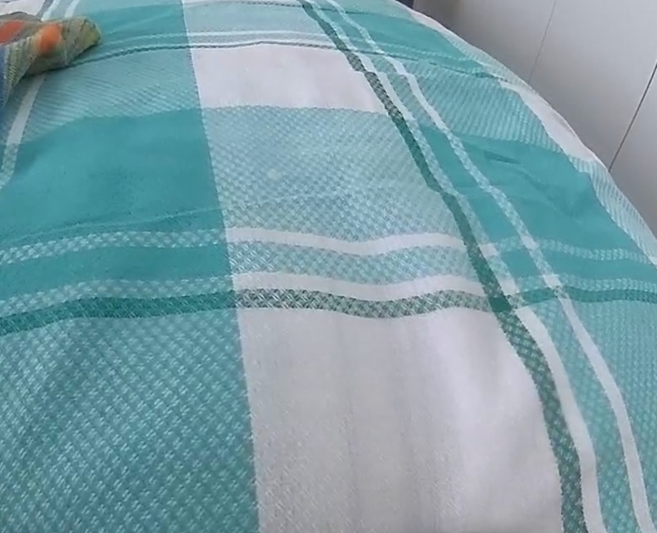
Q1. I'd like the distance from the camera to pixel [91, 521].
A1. about 2.9 inches

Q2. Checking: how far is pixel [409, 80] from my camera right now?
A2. about 9.9 inches

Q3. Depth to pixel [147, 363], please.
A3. about 3.9 inches

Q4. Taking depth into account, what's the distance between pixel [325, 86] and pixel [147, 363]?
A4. about 6.4 inches

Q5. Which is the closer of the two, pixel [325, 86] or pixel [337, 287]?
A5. pixel [337, 287]

